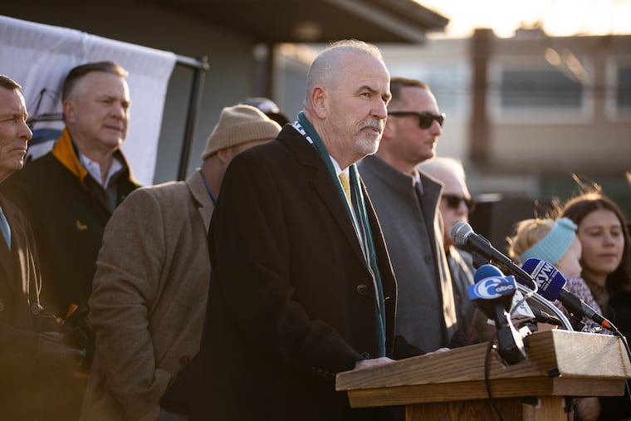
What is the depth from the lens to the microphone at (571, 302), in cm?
655.3
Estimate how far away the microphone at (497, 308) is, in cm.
545.9
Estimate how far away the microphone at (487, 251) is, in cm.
631.3
